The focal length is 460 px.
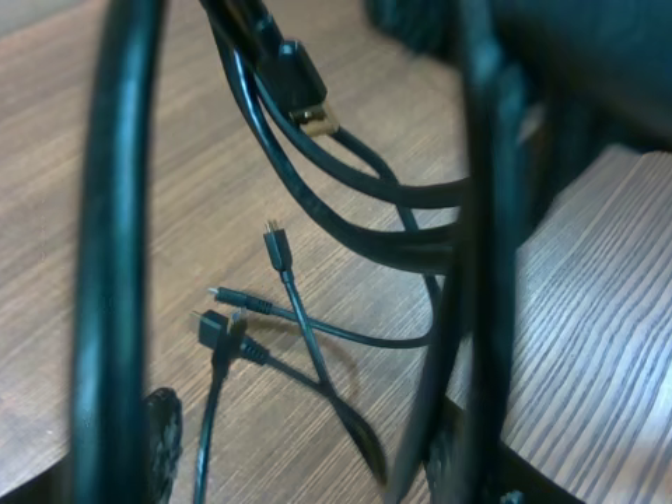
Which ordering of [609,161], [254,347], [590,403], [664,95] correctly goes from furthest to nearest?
[609,161] > [590,403] > [254,347] > [664,95]

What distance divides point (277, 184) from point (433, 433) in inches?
11.89

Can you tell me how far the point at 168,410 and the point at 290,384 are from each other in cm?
21.6

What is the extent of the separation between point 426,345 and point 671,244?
0.251 meters

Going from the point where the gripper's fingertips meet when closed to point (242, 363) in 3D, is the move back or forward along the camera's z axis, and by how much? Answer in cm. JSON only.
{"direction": "forward", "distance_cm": 20.0}

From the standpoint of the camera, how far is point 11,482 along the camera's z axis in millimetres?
241

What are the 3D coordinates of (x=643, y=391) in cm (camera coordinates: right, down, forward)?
(21.8, 9.9, 33.3)

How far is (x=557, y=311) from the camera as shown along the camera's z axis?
1.159 feet

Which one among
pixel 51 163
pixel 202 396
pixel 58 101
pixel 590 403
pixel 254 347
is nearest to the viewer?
pixel 202 396

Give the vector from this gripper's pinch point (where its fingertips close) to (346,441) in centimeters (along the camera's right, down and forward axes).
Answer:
(1.3, 8.4, 18.8)

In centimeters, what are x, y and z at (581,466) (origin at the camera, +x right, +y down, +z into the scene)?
(15.8, 13.9, 30.0)

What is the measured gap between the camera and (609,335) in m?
0.351

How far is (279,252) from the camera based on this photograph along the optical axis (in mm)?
339

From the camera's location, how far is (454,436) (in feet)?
0.255

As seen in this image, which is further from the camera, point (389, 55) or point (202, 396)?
point (389, 55)

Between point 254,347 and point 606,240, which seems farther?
point 606,240

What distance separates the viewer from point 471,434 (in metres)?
0.074

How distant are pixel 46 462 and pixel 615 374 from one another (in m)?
0.378

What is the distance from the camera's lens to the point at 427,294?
345mm

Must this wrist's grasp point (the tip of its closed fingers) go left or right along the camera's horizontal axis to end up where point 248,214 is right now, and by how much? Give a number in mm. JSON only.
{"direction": "left", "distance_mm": 61}

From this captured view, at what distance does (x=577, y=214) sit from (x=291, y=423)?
11.76 inches

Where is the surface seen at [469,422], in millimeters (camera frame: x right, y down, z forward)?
(22, 29, 78)

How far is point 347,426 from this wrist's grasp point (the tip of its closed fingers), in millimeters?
208

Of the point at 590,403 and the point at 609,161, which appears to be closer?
the point at 590,403

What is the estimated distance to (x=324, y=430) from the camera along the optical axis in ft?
0.931

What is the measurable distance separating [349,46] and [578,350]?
0.348 meters

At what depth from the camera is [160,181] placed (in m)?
0.352
